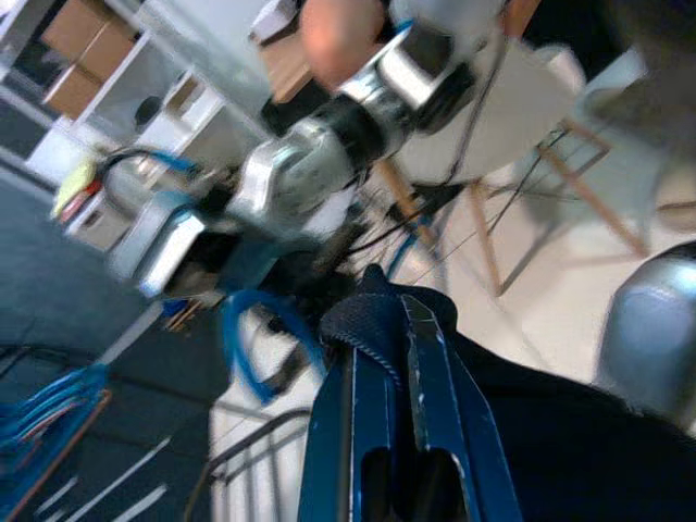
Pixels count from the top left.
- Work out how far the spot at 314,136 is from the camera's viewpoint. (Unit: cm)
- 31.2 cm.
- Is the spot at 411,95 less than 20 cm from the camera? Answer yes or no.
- No.
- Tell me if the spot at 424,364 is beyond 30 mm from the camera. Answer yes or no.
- Yes.
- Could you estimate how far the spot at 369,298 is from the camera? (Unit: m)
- 0.095 m.
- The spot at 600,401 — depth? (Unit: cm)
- 14.7 cm.
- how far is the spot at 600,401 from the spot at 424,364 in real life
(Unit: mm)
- 107 mm.
